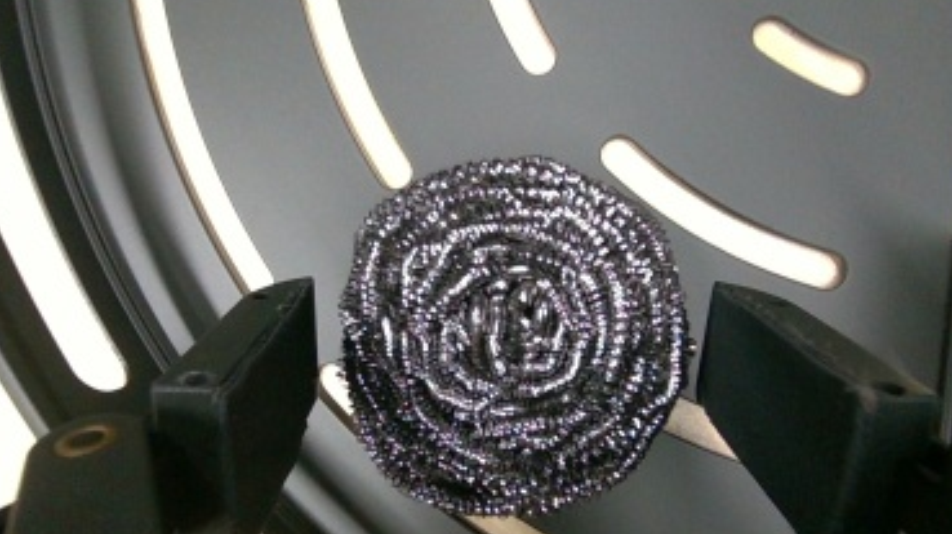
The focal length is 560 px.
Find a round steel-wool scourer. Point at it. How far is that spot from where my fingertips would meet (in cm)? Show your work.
Where the fingertips would meet: at (497, 303), depth ≈ 11.2 cm
Round steel-wool scourer: at (512, 313), depth ≈ 7.9 cm
Ahead = object depth − fingertip depth = 7.9 − 11.2 = -3.3 cm
Right of the fingertips ≈ -0.1 cm
Down from the fingertips ≈ -0.1 cm
Total distance = √(ahead² + right² + down²) = √((-3.3)² + (-0.1)² + (-0.1)²) = 3.3 cm
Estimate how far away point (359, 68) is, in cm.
12.8
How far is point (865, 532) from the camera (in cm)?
6.4
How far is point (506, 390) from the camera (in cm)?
7.9
